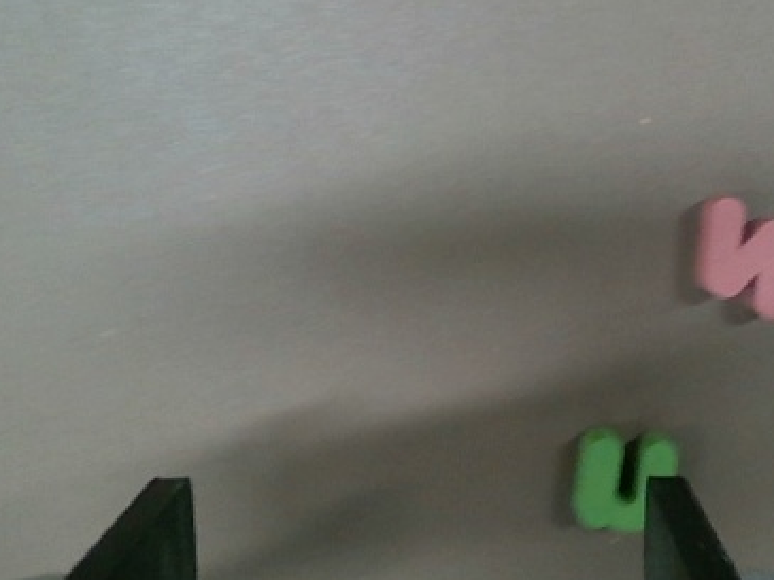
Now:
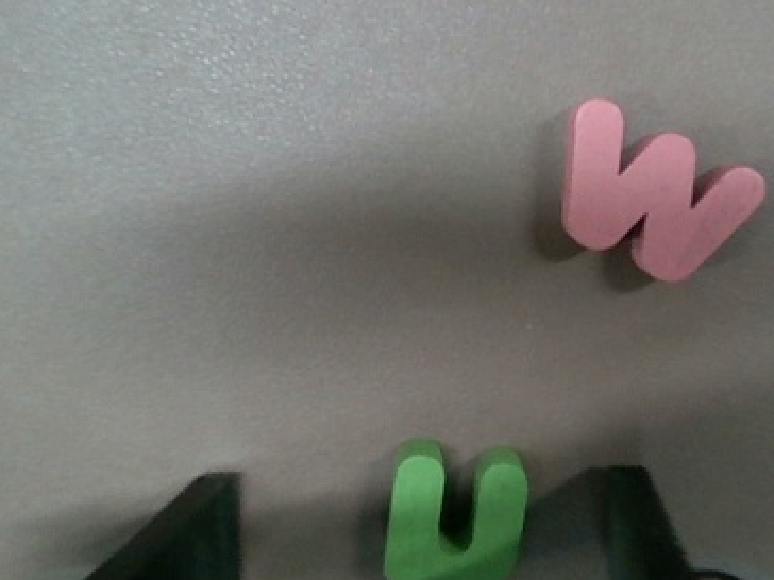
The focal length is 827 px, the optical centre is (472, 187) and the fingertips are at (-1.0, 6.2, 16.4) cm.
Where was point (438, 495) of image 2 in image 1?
[617, 463]
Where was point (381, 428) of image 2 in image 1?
[572, 418]
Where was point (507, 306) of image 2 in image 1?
[659, 336]
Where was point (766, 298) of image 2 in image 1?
out of view
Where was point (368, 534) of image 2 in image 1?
[561, 491]
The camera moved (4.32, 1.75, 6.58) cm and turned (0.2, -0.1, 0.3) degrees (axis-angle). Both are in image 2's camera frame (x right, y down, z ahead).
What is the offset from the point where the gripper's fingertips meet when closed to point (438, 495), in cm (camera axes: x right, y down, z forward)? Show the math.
Same point in image 1: (617, 463)
Lens distortion: small
Corrected for the turn = (617, 463) rotated by (-0.2, 0.1, -0.3) degrees = (620, 466)
Disparity in x = 620 − 438 = 182 px
Pixels from centre = 620 − 472 = 148 px
Depth = (focal length × move right − pixels from centre × move ahead) / disparity = (827 × 4.32 − 148 × 6.58) / 182 = (3572.64 − 973.84) / 182 = 2598.8 / 182 = 14.3 cm
Right of the camera = (x − centre x) × depth / focal length = (438 − 472) × 14.3 / 827 = -0.6 cm
Down from the camera = (y − centre y) × depth / focal length = (495 − 187) × 14.3 / 827 = 5.3 cm
From the fingertips = (right, down, depth) − fingertips = (-0.6, 5.3, 14.3) − (-1.0, 6.2, 16.4) = (0.4, -0.9, -2.1) cm
Would closing now pinch that exact spot? maybe
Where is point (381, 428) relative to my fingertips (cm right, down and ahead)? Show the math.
Same point in image 1: (572, 418)
Lens distortion: small
Corrected for the turn = (572, 418) rotated by (-0.2, 0.1, -0.3) degrees = (575, 421)
Disparity in x = 575 − 381 = 194 px
Pixels from centre = 575 − 472 = 103 px
Depth = (focal length × move right − pixels from centre × move ahead) / disparity = (827 × 4.32 − 103 × 6.58) / 194 = (3572.64 − 677.74) / 194 = 2894.9 / 194 = 14.9 cm
Right of the camera = (x − centre x) × depth / focal length = (381 − 472) × 14.9 / 827 = -1.6 cm
Down from the camera = (y − centre y) × depth / focal length = (428 − 187) × 14.9 / 827 = 4.3 cm
From the fingertips = (right, down, depth) − fingertips = (-1.6, 4.3, 14.9) − (-1.0, 6.2, 16.4) = (-0.6, -1.9, -1.5) cm
Would closing now pinch that exact spot? no
